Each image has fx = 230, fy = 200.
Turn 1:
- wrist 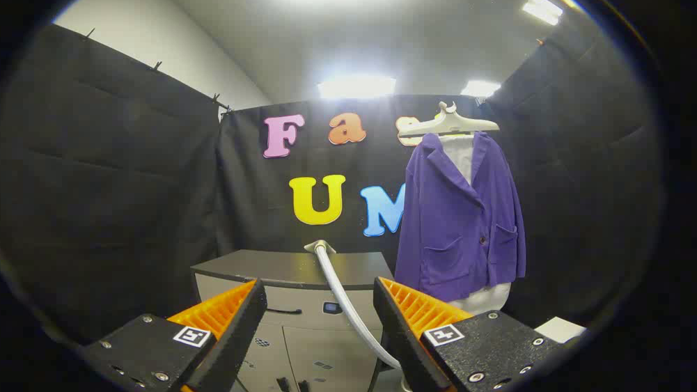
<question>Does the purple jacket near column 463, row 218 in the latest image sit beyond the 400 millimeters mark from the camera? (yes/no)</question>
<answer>Yes</answer>
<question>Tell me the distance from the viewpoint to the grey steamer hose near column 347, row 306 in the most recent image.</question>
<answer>405 millimeters</answer>
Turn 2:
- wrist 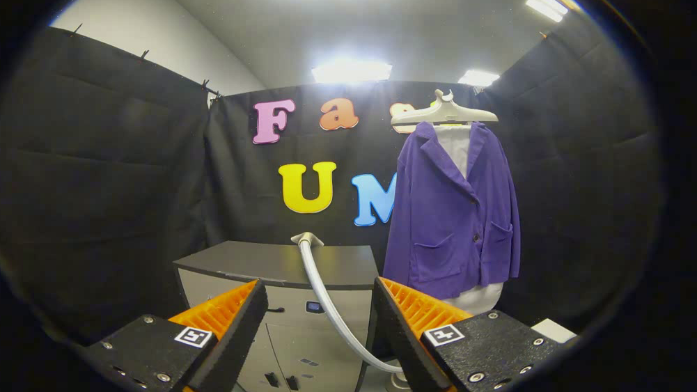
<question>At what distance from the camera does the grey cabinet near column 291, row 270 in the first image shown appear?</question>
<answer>551 millimeters</answer>
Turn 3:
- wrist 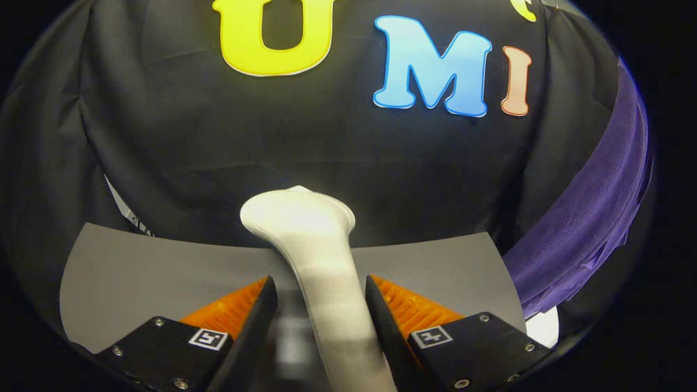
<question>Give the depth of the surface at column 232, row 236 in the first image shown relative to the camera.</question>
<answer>1141 millimeters</answer>
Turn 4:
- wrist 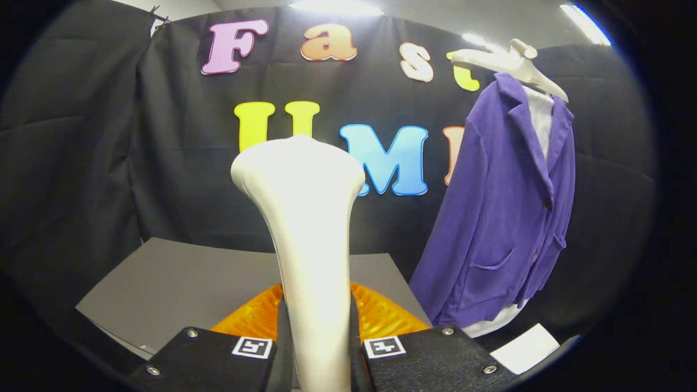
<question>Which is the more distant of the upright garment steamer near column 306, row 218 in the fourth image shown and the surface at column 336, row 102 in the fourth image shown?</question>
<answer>The surface at column 336, row 102 in the fourth image shown</answer>
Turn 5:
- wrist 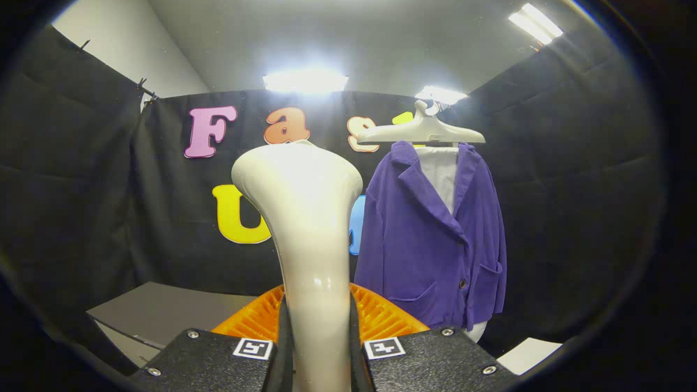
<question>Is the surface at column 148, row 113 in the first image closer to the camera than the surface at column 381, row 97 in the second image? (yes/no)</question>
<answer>Yes</answer>
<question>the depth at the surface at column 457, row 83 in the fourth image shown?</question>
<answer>876 millimeters</answer>
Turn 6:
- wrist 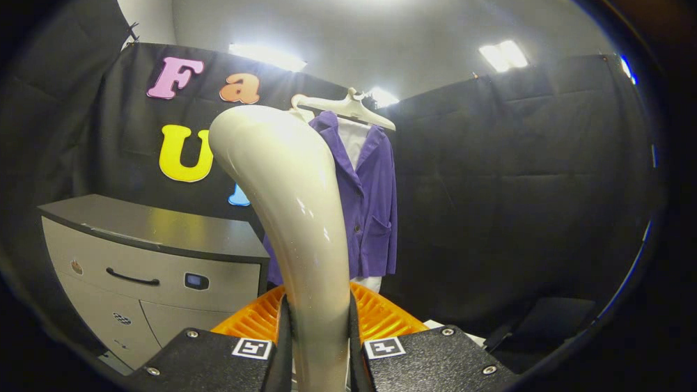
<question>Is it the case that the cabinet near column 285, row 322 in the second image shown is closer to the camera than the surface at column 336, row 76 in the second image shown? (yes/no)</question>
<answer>Yes</answer>
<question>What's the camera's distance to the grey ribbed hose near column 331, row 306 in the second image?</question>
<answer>392 millimeters</answer>
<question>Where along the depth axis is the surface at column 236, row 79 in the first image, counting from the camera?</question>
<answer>1962 millimeters</answer>
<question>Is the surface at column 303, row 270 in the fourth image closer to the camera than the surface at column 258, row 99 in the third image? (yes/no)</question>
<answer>Yes</answer>
